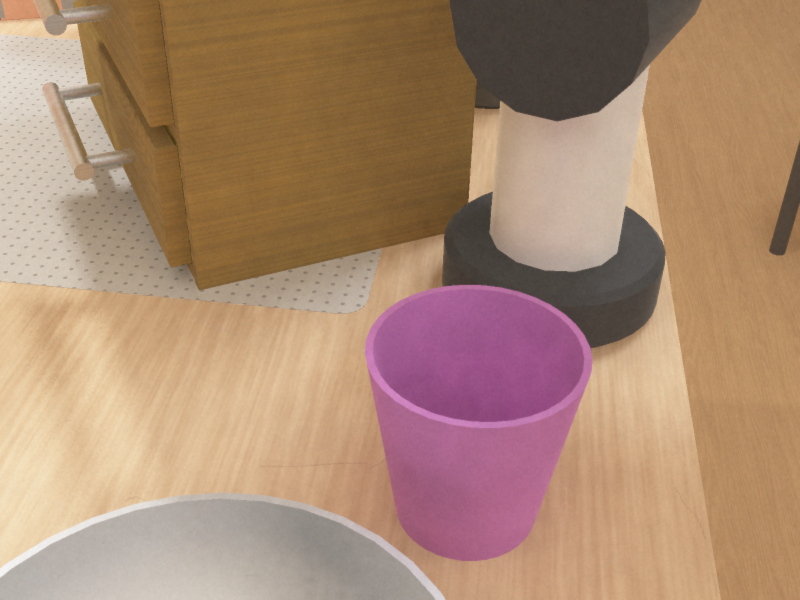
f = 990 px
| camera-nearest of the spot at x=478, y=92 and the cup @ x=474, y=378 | the cup @ x=474, y=378 |
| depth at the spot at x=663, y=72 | 94.5 inches |
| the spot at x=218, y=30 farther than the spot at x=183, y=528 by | 4.1 inches |
